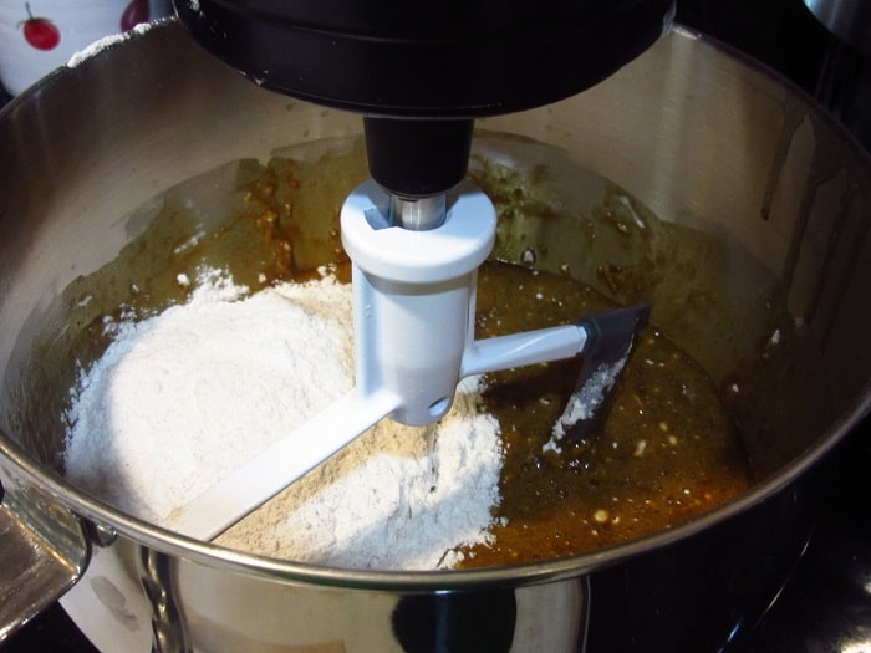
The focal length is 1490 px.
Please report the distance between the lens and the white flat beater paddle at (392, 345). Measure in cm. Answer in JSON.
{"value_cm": 39.1}
